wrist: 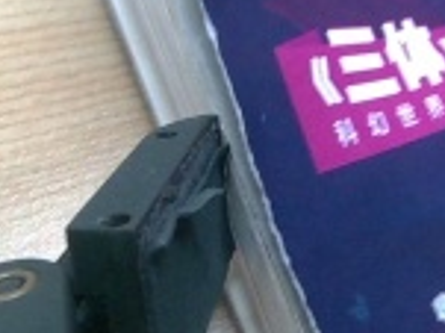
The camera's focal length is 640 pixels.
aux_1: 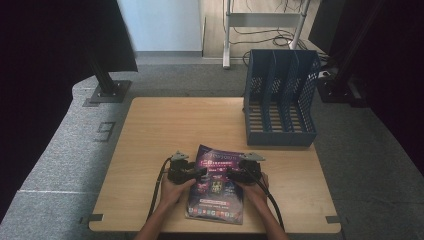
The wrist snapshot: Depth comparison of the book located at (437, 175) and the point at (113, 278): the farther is the book located at (437, 175).
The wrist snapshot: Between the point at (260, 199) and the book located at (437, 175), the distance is 1.8 inches.
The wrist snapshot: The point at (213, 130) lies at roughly 3.9 inches from the camera.
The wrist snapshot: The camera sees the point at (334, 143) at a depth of 4.6 inches.
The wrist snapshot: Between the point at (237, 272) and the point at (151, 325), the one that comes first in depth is the point at (151, 325).
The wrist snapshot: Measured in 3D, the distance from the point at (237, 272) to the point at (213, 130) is 1.0 inches.
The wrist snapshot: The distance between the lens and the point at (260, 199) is 3.8 inches.
